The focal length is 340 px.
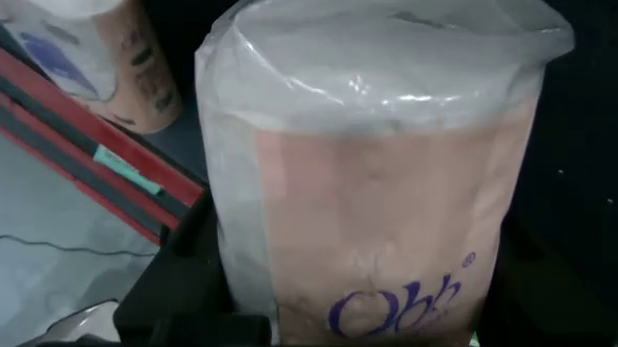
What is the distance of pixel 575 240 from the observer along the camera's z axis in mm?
392

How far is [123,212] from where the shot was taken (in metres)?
1.206

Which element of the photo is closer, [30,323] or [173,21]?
[173,21]

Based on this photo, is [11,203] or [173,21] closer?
[173,21]

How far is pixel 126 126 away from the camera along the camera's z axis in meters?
0.410

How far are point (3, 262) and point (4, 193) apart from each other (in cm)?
22.9

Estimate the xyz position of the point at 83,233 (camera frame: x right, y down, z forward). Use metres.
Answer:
(-0.783, 0.211, 1.203)

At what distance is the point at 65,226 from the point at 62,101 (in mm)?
966

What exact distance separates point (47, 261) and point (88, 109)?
3.348ft

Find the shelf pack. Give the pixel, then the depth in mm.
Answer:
(99, 53), 290 mm

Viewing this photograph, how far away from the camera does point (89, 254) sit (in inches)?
46.76

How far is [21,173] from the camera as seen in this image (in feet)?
3.946

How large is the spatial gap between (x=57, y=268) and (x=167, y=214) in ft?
2.267

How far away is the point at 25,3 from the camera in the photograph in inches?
10.71

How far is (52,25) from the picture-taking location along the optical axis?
0.912 feet

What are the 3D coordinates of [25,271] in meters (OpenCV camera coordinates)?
(-0.929, 0.321, 1.140)

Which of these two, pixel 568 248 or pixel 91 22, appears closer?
pixel 91 22

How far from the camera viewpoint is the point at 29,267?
114.5cm
